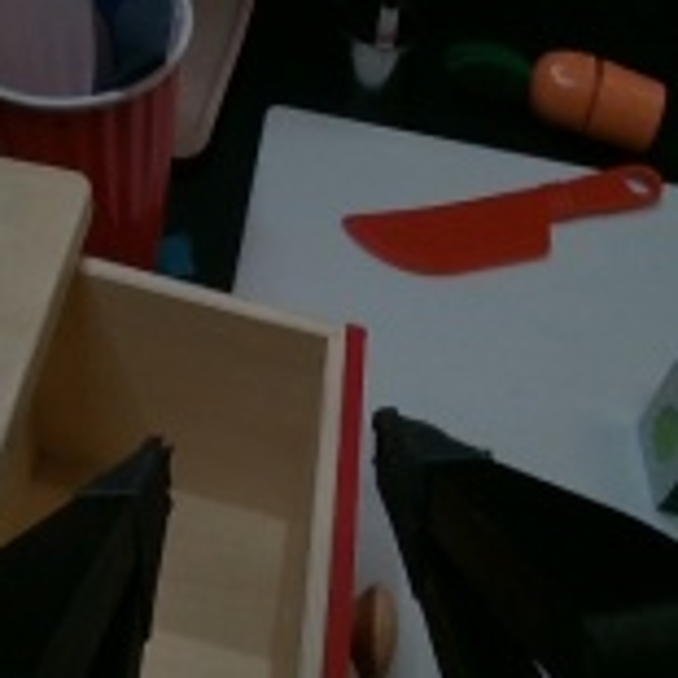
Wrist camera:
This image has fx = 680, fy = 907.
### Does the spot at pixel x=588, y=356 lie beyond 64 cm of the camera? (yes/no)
No.

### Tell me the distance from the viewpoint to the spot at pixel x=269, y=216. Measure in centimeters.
Around 35.5 cm.

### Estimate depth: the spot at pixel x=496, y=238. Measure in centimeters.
Around 36.9 cm.

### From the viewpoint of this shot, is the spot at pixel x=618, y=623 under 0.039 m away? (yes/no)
No.

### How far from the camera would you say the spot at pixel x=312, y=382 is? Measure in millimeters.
Around 213 mm.

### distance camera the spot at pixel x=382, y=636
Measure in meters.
Around 0.190 m.

